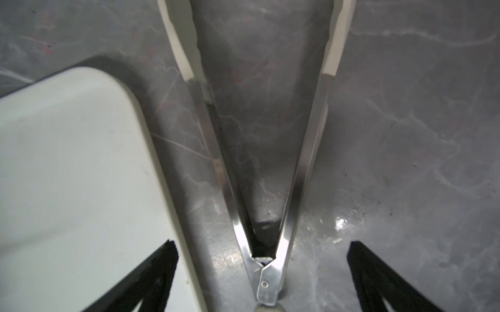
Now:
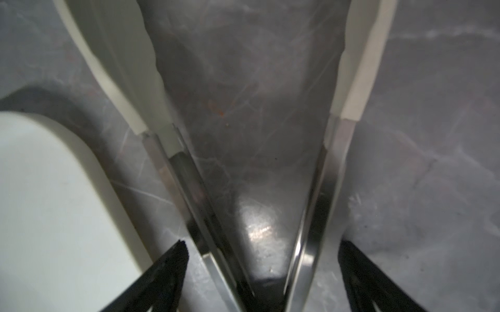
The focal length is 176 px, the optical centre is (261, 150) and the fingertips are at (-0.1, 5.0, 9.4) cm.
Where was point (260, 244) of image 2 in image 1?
[262, 189]
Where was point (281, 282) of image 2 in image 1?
[277, 225]
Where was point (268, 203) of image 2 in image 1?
[271, 153]
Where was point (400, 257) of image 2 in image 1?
[373, 202]
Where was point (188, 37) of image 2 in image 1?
[222, 26]
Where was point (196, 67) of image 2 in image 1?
[225, 47]
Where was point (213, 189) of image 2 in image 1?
[228, 140]
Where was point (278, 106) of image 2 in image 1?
[281, 77]
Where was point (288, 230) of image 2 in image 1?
[285, 177]
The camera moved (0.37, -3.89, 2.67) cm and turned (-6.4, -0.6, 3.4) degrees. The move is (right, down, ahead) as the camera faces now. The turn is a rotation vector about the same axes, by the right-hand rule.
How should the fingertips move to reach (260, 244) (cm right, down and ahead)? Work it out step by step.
Match in image 1: (262, 189)
Lens distortion: small
Without the rotation = (262, 189) rotated by (6.4, 0.6, -3.4) degrees = (266, 169)
Parallax in y = 169 - 244 = -75 px
Pixels from centre = 169 - 150 = 19 px
Depth = (focal length * move down - pixels from centre * move ahead) / parallax = (176 * (-3.89) - 19 * 2.67) / (-75) = (-684.64 - 50.73) / (-75) = -735.37 / (-75) = 9.8 cm
Right of the camera ~ 0.0 cm
Down from the camera ~ 4.9 cm
From the fingertips = (right, down, depth) - fingertips = (0.0, 4.9, 9.8) - (-0.1, 5.0, 9.4) = (0.1, -0.1, 0.4) cm
Would the fingertips close on that exact spot? yes
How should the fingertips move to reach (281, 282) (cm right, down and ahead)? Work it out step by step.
Match in image 1: (277, 225)
Lens distortion: small
Without the rotation = (277, 225) rotated by (6.4, 0.6, -3.4) degrees = (282, 202)
Parallax in y = 202 - 282 = -80 px
Pixels from centre = 202 - 150 = 52 px
Depth = (focal length * move down - pixels from centre * move ahead) / parallax = (176 * (-3.89) - 52 * 2.67) / (-80) = (-684.64 - 138.84) / (-80) = -823.48 / (-80) = 10.3 cm
Right of the camera ~ 1.2 cm
Down from the camera ~ 7.3 cm
From the fingertips = (right, down, depth) - fingertips = (1.2, 7.3, 10.3) - (-0.1, 5.0, 9.4) = (1.3, 2.3, 0.9) cm
Would the fingertips close on that exact spot? no
